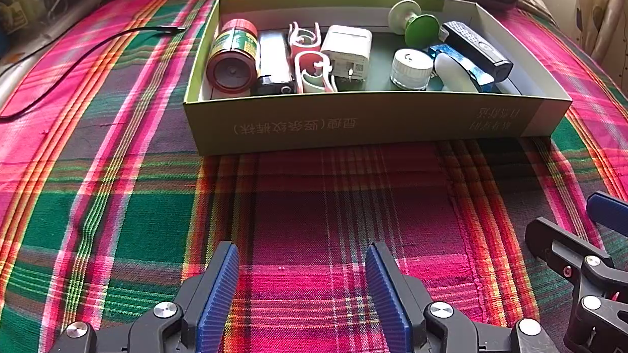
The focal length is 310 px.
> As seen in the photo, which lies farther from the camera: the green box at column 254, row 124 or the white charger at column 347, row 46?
The white charger
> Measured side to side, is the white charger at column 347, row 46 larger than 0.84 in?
Yes
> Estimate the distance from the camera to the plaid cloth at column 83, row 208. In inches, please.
5.5 in
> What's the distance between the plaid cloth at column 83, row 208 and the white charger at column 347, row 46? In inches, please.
7.4 in
